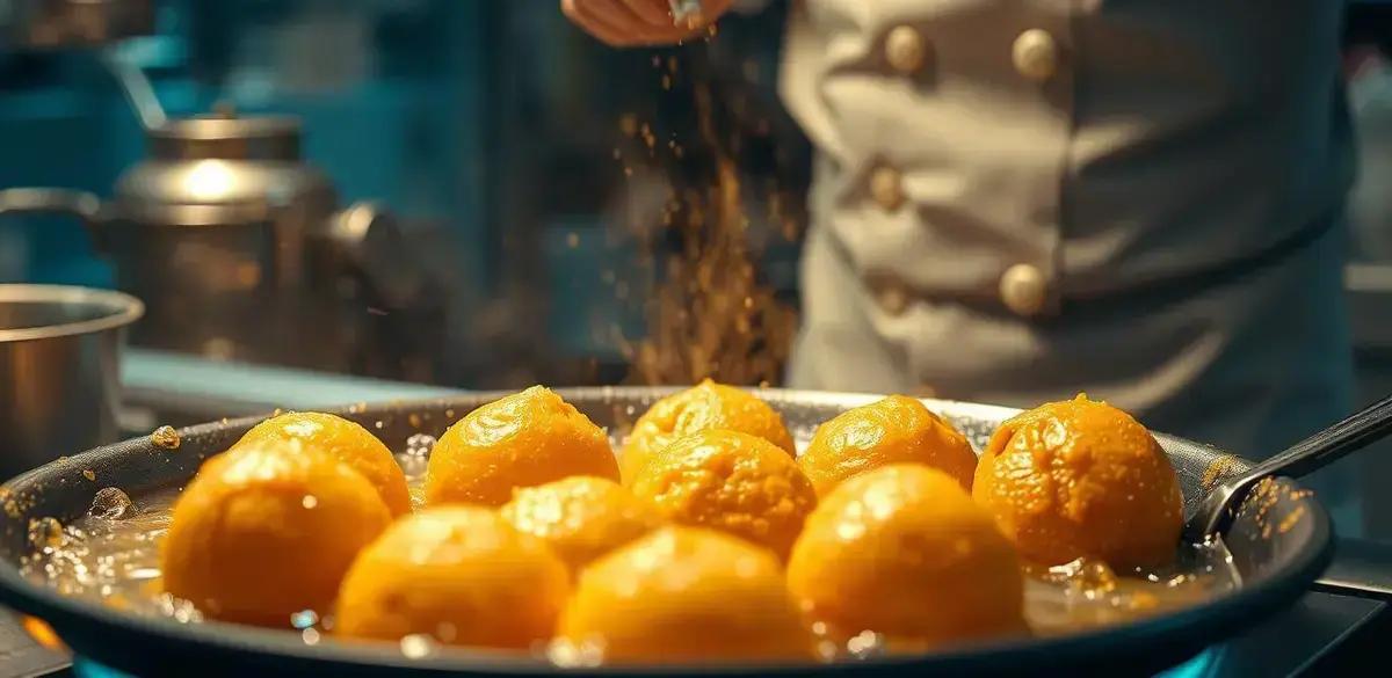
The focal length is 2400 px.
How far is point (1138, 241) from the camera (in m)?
1.000
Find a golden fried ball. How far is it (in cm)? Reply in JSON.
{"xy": [684, 602], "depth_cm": 60.2}
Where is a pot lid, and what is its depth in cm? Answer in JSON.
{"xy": [227, 138], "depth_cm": 120.6}
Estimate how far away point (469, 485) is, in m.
0.703
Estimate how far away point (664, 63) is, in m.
1.698
